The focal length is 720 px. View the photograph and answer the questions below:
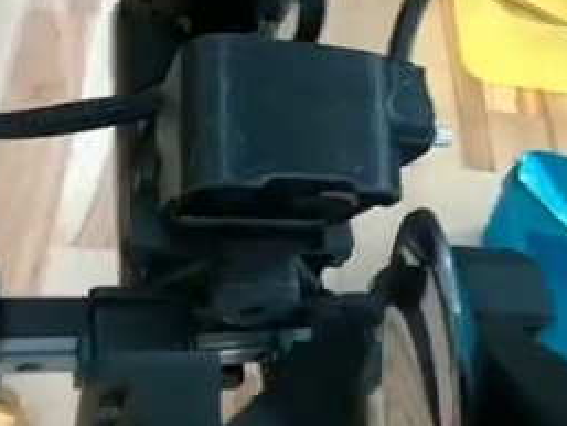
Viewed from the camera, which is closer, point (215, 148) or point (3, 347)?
point (215, 148)

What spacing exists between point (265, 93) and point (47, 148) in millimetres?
298

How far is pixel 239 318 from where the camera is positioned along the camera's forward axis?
7.42 inches

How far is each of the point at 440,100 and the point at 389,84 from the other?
13.43 inches

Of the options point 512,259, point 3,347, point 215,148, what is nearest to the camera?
point 215,148

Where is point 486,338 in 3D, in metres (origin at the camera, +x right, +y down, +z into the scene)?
(0.027, 0.017, 0.093)

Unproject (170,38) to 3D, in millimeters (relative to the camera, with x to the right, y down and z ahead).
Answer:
(-31, -50, 209)

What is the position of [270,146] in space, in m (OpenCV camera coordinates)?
(-0.002, -0.014, 0.150)

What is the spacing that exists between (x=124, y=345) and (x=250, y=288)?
33 mm

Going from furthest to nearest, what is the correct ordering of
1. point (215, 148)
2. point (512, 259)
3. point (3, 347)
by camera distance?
point (512, 259)
point (3, 347)
point (215, 148)

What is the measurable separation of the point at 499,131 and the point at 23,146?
29.9 centimetres

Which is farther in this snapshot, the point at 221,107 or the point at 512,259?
the point at 512,259

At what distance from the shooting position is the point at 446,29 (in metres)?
0.524

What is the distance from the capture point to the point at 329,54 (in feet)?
0.516

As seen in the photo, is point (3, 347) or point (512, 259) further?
point (512, 259)

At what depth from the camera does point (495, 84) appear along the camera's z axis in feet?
1.647

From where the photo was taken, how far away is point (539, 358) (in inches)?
3.33

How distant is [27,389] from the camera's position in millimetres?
351

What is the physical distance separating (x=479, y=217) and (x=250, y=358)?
10.92 inches

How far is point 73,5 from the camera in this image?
480 millimetres

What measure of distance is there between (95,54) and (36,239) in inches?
5.24

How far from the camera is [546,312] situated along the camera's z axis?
0.199 meters

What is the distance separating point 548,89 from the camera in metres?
0.505
